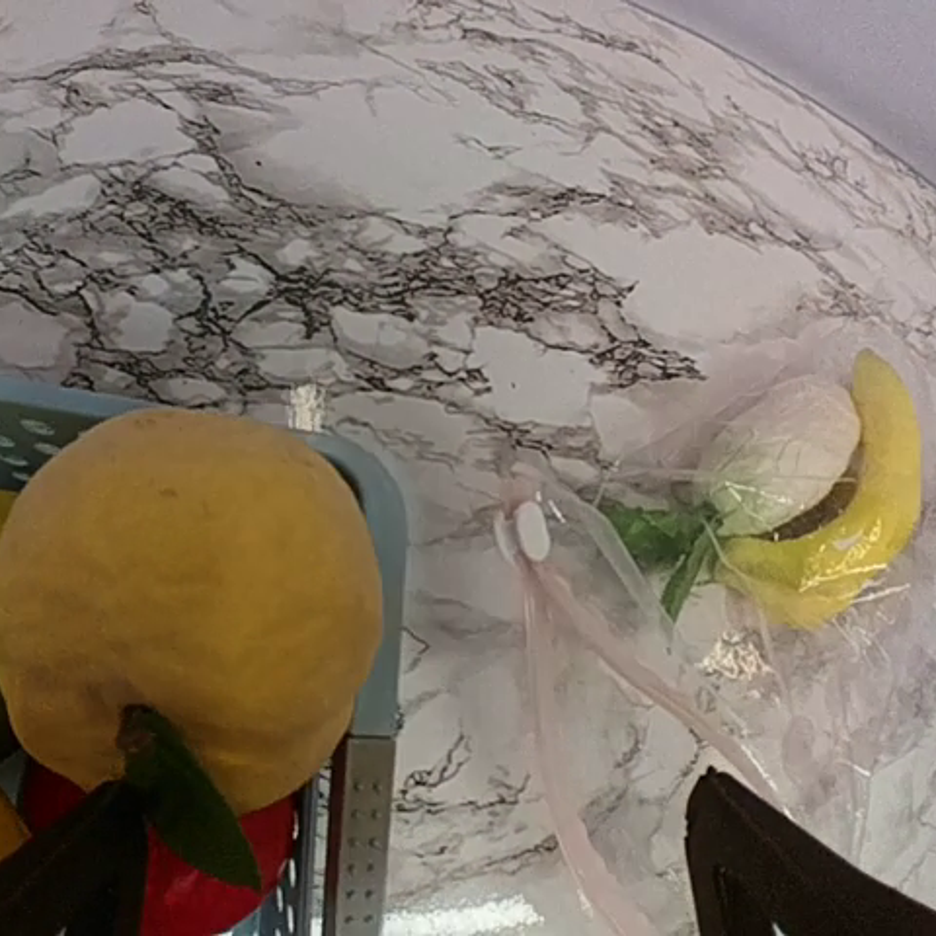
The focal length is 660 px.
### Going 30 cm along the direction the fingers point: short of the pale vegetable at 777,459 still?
no

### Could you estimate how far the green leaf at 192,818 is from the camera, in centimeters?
8.6 cm

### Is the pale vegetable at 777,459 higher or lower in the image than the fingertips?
higher

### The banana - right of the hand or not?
yes

